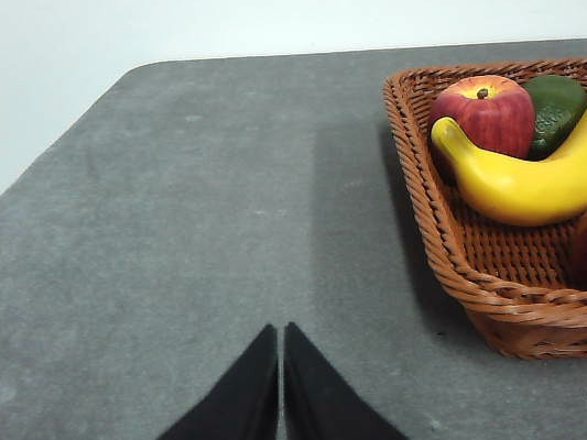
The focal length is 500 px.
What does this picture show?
A brown wicker basket of fruit, including a yellow banana, sits on a grey surface with dark gripper fingers at the bottom of the view.
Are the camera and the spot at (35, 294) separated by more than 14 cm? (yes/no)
yes
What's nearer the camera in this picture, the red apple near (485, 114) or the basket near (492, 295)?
the basket
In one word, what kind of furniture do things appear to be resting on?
Table
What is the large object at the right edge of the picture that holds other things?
A brown wicker basket
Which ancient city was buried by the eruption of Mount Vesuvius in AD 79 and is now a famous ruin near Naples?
Pompeii
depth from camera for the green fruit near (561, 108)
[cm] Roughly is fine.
about 36 cm
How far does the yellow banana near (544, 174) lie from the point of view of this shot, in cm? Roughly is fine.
about 29 cm
